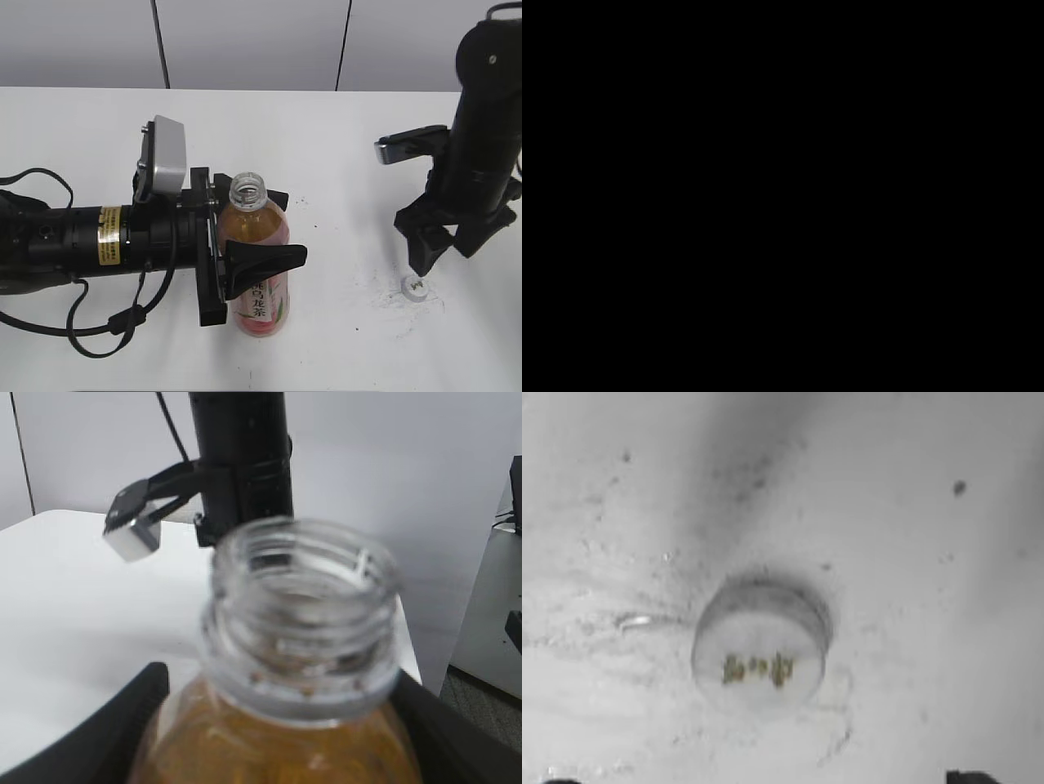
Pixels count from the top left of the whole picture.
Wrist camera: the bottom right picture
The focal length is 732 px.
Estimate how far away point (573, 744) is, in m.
0.19
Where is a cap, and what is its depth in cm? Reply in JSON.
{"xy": [760, 643], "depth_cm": 15.6}
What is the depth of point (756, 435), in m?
0.14
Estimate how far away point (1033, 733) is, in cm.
17.7
